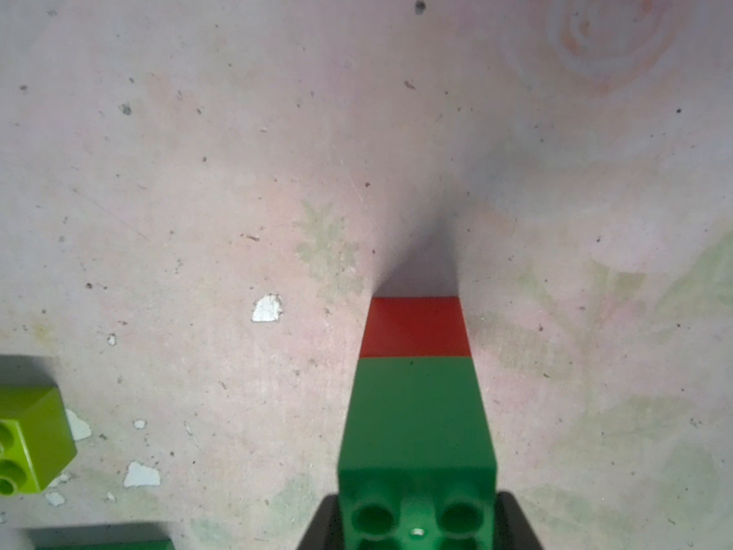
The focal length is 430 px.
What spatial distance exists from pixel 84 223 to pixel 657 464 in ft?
0.776

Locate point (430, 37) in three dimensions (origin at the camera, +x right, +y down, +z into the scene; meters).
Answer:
(0.020, -0.067, 0.128)

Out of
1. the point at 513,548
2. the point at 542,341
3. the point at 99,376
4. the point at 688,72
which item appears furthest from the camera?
the point at 99,376

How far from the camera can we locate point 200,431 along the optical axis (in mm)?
188

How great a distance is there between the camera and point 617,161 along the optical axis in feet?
0.439

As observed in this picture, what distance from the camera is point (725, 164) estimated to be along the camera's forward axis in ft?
0.427

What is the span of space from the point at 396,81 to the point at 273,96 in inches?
1.54

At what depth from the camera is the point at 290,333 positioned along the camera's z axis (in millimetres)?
168

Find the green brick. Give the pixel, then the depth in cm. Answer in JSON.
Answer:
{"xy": [416, 431], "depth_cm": 9.3}

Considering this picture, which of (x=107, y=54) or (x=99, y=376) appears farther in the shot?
(x=99, y=376)

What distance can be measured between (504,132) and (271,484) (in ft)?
0.534

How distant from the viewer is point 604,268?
146 millimetres

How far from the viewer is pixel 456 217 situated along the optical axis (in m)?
0.146

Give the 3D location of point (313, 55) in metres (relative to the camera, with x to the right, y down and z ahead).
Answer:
(-0.015, -0.063, 0.134)

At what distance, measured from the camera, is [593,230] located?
0.142 m

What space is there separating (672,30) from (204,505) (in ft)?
0.797

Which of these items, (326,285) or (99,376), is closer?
(326,285)

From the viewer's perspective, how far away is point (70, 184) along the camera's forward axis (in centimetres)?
15.6
